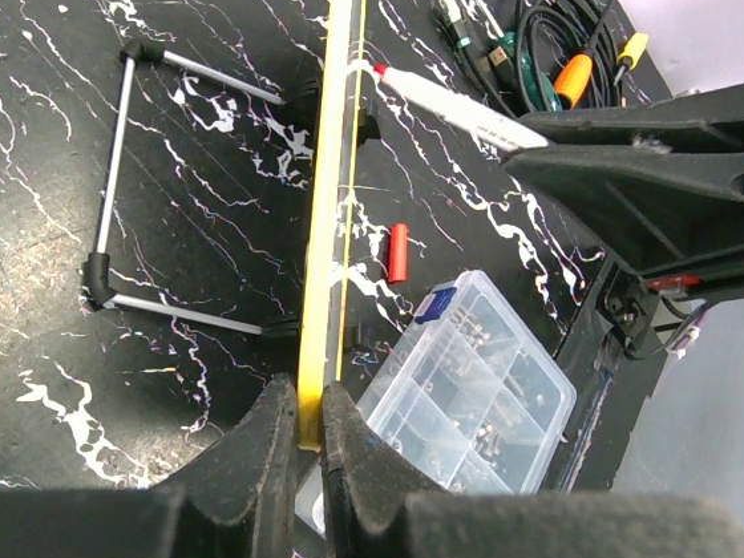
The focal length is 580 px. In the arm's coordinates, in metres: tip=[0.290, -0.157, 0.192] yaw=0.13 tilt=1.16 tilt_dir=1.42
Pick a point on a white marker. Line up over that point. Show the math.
White marker: at (465, 113)
Going straight down, the gripper lands at: (125, 408)
Gap right in the image ≈ 0.071 m
Gap up in the image ≈ 0.104 m
Image right, in the arm's axes = (cos(yaw), sin(yaw)) = (cos(0.13), sin(0.13)) = (0.992, 0.130)
Image up, in the arm's axes = (-sin(yaw), cos(yaw)) = (-0.130, 0.992)
Move = gap right × image right + gap up × image up = 0.071 × (0.992, 0.130) + 0.104 × (-0.130, 0.992) = (0.057, 0.112) m
New position = tip + move = (0.290, -0.157) + (0.057, 0.112) = (0.347, -0.045) m
Distance to move = √(0.057² + 0.112²) = 0.126 m
Lined up before the move (within 0.02 m)? 0.126 ≥ 0.02, so no
